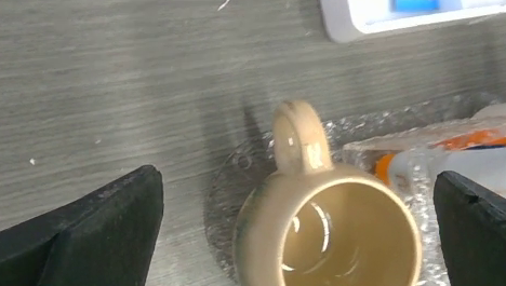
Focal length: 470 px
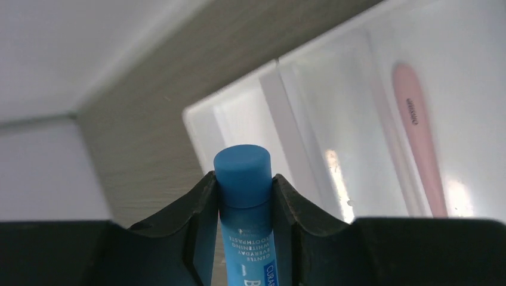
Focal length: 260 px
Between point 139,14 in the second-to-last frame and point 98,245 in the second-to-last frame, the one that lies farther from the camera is point 139,14 in the second-to-last frame.
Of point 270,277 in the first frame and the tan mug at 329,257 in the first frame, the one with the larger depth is the tan mug at 329,257 in the first frame.
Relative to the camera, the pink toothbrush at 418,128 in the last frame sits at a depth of 181 millimetres.
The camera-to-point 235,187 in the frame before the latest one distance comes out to 319 millimetres.
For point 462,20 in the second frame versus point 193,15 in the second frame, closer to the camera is point 462,20 in the second frame.
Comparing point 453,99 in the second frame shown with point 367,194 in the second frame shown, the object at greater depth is point 367,194 in the second frame shown.
